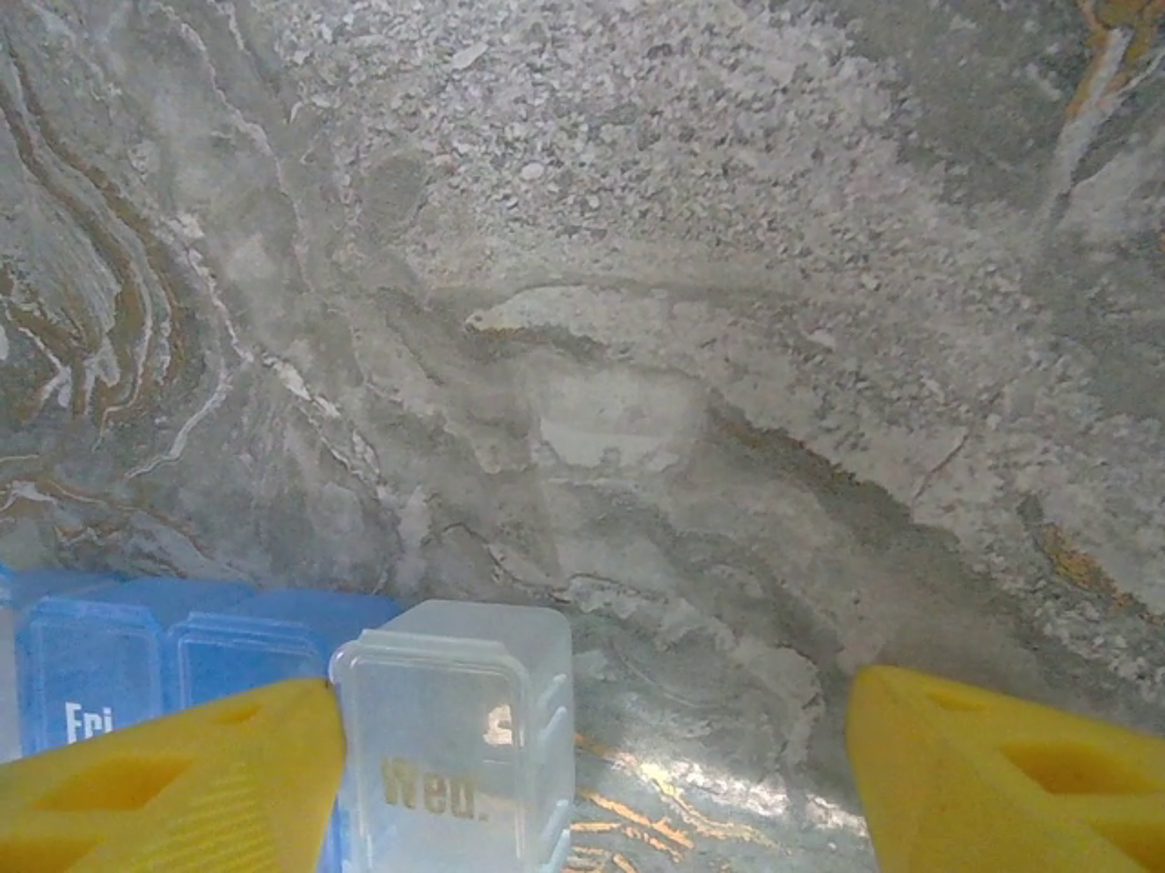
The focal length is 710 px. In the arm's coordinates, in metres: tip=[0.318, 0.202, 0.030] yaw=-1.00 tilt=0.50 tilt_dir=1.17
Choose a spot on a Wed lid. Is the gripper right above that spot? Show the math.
Wed lid: at (457, 730)
Spot straight below the gripper: (621, 667)
Error right in the image ≈ -0.017 m
Error up in the image ≈ -0.002 m
Image right, in the arm's axes = (cos(yaw), sin(yaw)) = (cos(-1.00), sin(-1.00)) = (0.540, -0.841)
Image up, in the arm's axes = (-sin(yaw), cos(yaw)) = (0.841, 0.540)
Move = error right × image right + error up × image up = -0.017 × (0.540, -0.841) + (-0.002) × (0.841, 0.540) = (-0.011, 0.013) m
New position = tip + move = (0.318, 0.202) + (-0.011, 0.013) = (0.307, 0.215) m
Length of the move = √((-0.011)² + 0.013²) = 0.017 m
Lined up (within 0.02 m)? 0.017 < 0.02, so yes
